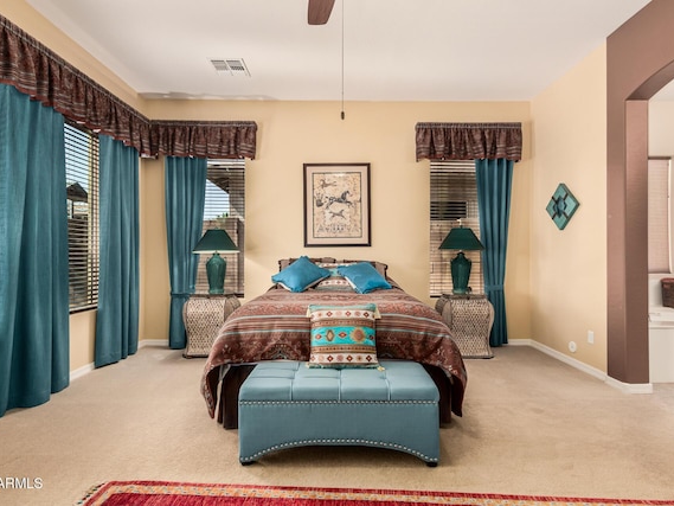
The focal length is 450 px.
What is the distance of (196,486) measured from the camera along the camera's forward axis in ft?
6.98

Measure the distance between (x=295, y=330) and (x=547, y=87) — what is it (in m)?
4.05

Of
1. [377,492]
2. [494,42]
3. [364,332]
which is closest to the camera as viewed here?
[377,492]

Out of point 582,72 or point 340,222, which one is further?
point 340,222

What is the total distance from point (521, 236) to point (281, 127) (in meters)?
3.18

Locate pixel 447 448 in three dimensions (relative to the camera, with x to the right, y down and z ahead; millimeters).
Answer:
(617, 1095, 2536)

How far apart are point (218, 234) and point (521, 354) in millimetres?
3545

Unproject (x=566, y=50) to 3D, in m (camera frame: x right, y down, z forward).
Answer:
(2.09, -1.85, 4.13)

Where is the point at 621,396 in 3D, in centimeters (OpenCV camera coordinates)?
(219, 111, 349)

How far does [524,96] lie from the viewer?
533cm

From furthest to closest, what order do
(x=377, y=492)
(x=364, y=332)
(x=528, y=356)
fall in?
(x=528, y=356), (x=364, y=332), (x=377, y=492)

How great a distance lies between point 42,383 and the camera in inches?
129

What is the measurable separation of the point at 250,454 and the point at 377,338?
108cm

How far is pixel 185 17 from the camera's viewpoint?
356cm

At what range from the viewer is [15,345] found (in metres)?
3.18

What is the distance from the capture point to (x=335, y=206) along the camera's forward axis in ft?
17.7

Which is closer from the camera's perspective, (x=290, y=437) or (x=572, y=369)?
(x=290, y=437)

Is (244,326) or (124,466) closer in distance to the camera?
(124,466)

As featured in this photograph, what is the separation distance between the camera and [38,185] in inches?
131

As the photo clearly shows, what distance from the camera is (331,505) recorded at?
1976 millimetres

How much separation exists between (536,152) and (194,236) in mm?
4119

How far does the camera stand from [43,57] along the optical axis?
3348mm

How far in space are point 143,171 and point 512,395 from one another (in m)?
4.57
